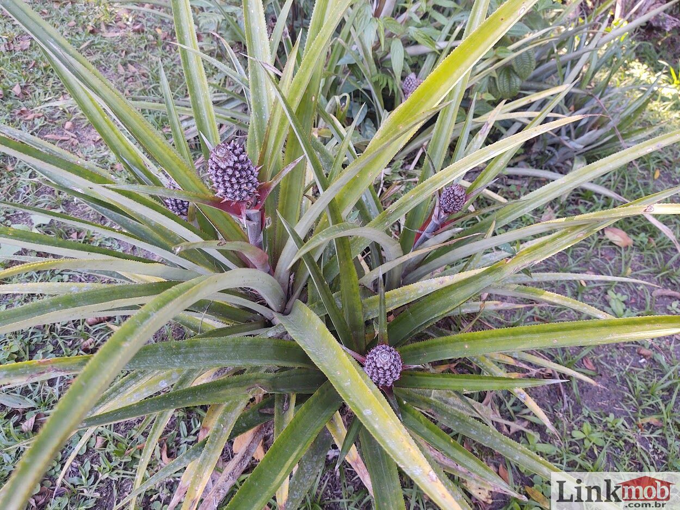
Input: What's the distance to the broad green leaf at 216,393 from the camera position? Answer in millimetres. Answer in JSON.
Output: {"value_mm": 710}
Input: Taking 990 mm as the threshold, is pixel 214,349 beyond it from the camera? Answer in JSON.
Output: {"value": false}
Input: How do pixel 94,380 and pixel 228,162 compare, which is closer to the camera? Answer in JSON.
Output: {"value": "pixel 94,380"}
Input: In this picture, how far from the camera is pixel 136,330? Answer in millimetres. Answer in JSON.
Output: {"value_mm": 410}
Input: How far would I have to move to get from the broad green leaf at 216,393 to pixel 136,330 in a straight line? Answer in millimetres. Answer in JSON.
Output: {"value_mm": 330}
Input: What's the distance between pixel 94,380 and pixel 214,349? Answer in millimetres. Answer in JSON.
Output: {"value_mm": 268}
